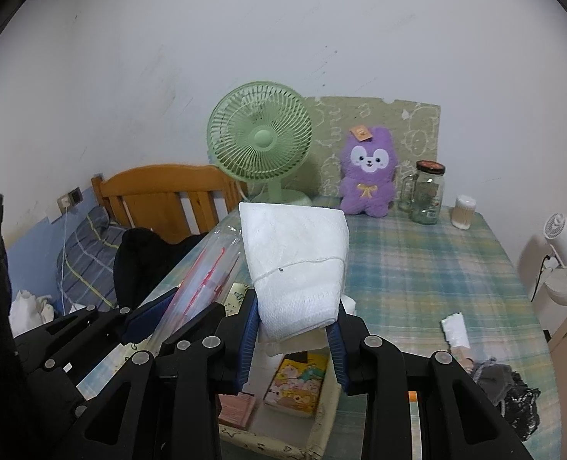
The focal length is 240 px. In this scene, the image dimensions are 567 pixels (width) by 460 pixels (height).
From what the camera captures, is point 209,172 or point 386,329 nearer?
point 386,329

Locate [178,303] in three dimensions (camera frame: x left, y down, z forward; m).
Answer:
(0.067, 0.045, 0.134)

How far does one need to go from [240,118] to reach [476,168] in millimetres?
613

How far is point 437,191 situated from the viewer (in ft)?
1.474

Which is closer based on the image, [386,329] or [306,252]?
[306,252]

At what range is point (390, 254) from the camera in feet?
1.379

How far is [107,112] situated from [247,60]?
2.450ft

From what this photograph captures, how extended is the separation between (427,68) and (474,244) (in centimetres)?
43.9

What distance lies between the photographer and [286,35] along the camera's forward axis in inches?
18.35

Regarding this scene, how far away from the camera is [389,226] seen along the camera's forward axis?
19.92 inches

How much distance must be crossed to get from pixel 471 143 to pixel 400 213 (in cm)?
29.7

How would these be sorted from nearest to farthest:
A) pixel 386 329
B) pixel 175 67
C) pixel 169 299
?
1. pixel 169 299
2. pixel 386 329
3. pixel 175 67

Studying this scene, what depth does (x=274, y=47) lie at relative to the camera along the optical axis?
494 millimetres

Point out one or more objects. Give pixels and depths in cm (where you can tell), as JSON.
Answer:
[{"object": "cartoon-printed pack", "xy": [297, 387], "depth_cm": 20.1}, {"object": "pink paper packet", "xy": [237, 409], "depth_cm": 19.6}, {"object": "yellow fabric box", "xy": [278, 441]}, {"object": "plaid-covered table", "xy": [427, 276], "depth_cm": 35.4}]

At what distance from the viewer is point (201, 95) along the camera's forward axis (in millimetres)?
621

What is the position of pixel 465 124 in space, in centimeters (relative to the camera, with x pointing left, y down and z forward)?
(-46.7, -28.0, 43.4)

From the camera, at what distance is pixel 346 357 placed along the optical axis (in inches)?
2.78

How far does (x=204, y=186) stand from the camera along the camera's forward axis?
76.4 centimetres
